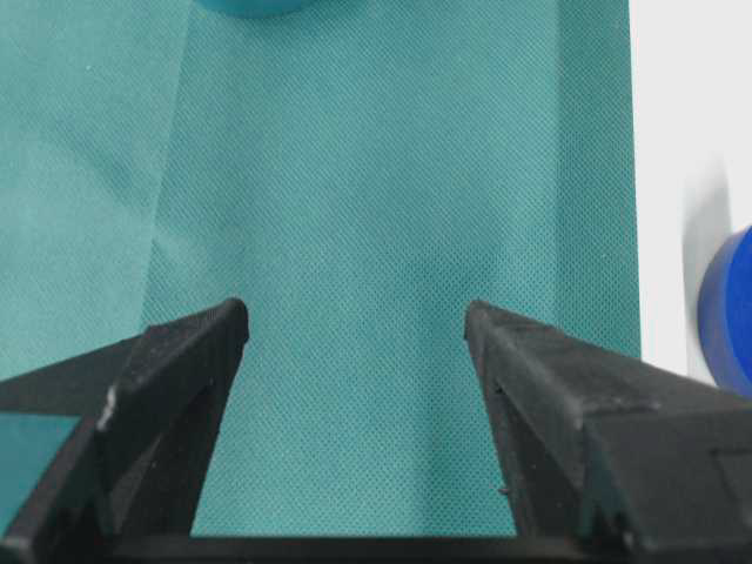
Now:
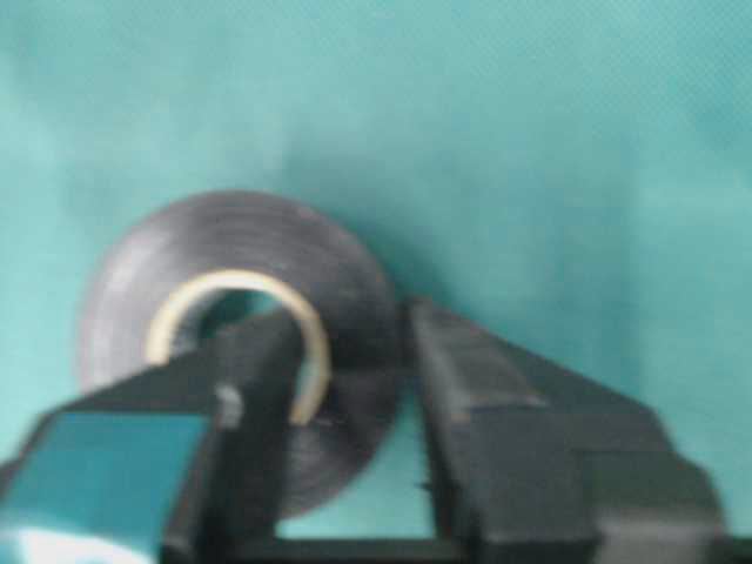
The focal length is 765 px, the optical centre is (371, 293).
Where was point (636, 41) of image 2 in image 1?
[73, 134]
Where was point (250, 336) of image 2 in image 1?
on the gripper
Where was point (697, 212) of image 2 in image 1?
[103, 240]
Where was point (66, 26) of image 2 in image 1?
out of view
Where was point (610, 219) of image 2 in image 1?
[45, 244]
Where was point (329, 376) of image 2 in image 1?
out of view
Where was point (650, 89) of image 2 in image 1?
[79, 163]
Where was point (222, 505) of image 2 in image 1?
on the gripper
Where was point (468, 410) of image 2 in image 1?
on the gripper
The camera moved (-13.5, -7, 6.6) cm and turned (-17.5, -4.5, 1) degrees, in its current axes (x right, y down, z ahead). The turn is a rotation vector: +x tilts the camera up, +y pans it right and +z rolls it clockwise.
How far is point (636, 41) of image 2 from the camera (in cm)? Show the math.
Same point in image 1: (73, 134)
Lens distortion: small
Corrected for the turn = (73, 134) rotated by (17.5, 4.5, -1) degrees = (105, -121)
Disparity in x = 105 - 636 = -531 px
Pixels from centre = 105 - 371 = -266 px
Depth = (focal length × move right - pixels from centre × move ahead) / disparity = (765 × (-13.5) - (-266) × 6.6) / (-531) = (-10327.5 - (-1755.6)) / (-531) = -8571.9 / (-531) = 16.1 cm
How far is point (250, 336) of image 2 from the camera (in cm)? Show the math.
Same point in image 1: it moves with the camera, so can't triangulate
Estimated depth ≈ 12.2 cm
